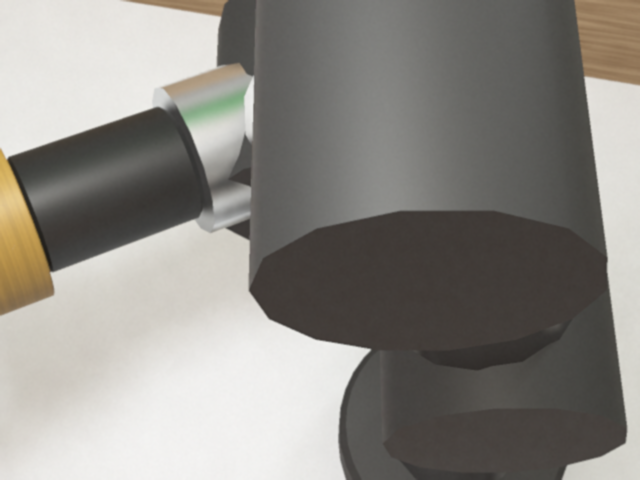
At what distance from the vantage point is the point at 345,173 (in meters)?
0.267

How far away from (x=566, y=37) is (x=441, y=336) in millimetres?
95

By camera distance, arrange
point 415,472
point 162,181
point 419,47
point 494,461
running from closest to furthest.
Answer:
point 419,47 → point 494,461 → point 162,181 → point 415,472

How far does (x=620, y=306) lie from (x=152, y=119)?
1.051ft

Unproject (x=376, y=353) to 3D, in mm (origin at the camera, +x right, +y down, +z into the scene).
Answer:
(32, 64, 619)

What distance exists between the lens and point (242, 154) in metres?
0.499

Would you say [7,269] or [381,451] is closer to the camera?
[7,269]

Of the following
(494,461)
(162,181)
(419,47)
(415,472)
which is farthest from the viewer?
(415,472)

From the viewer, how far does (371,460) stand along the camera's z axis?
59.3cm

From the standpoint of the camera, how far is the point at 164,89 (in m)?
0.513

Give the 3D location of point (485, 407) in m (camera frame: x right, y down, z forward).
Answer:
(0.060, 0.061, 0.398)

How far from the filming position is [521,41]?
0.931ft

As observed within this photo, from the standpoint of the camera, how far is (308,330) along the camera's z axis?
0.326 m

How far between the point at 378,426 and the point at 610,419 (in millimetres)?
208

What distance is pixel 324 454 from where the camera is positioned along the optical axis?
2.066 ft

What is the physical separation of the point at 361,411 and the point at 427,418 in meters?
0.198

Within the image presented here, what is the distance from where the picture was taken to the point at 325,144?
0.273 m

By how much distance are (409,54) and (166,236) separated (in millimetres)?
434

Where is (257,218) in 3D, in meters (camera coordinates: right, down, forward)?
(-0.017, -0.006, 0.295)

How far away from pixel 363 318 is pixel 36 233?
206 mm

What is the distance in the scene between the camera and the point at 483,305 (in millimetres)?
309

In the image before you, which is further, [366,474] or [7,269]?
[366,474]

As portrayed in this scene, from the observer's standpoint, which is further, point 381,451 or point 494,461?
point 381,451
